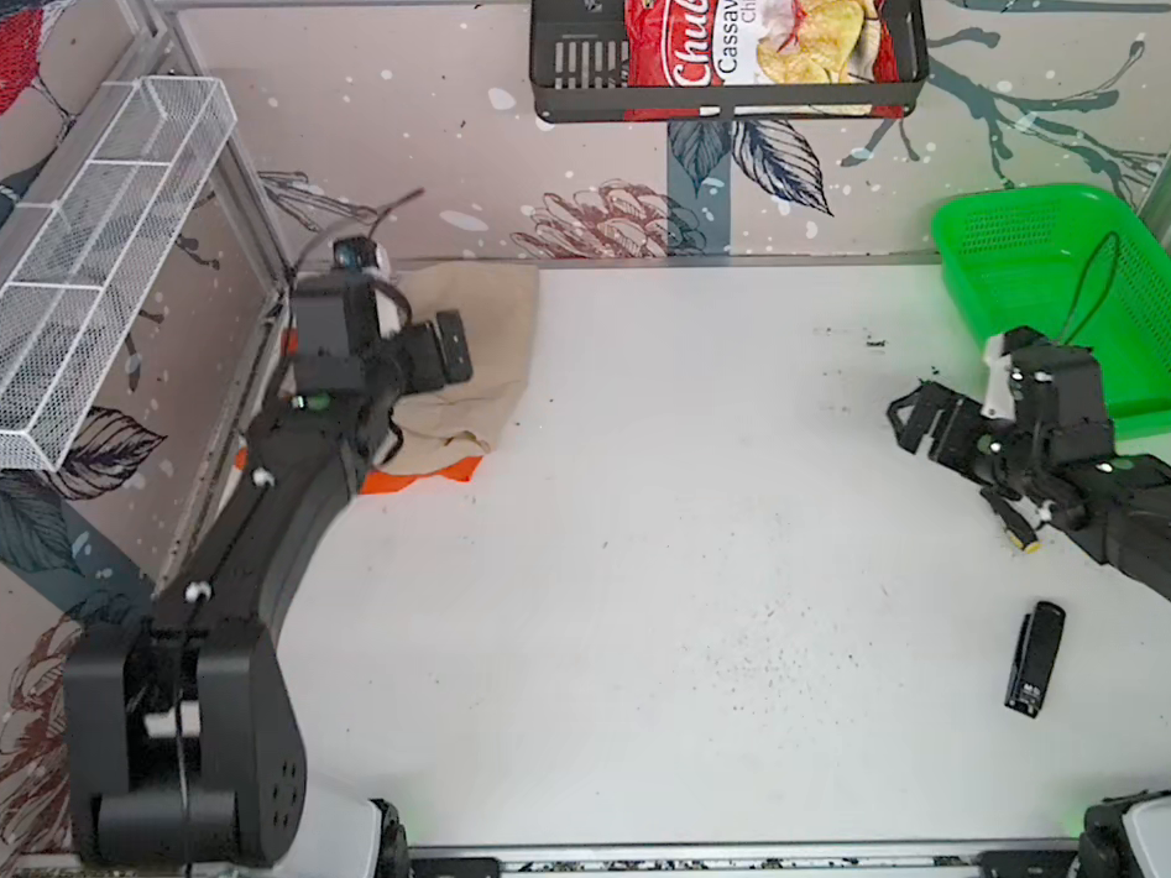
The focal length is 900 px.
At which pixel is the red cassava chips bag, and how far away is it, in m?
(717, 26), 0.893 m
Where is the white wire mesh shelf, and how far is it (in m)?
(16, 393), 0.708 m
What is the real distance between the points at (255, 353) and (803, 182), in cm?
76.8
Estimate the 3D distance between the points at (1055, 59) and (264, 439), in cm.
94.1
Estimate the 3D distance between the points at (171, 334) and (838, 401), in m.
0.776
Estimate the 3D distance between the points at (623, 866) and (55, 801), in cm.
52.6
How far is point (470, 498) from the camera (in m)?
1.005
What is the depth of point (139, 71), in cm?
92.5
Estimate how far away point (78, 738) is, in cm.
43.2
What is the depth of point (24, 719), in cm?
78.9
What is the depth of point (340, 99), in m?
1.085
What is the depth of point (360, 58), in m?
1.032
